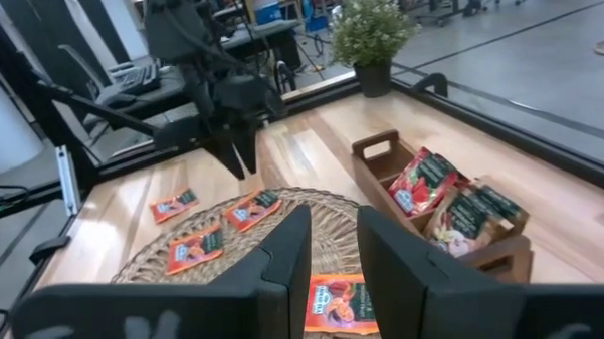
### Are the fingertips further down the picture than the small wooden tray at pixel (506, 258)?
no

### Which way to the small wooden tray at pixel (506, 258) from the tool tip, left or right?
right

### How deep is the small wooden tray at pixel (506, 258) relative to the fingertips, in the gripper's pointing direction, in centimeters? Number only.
12.8

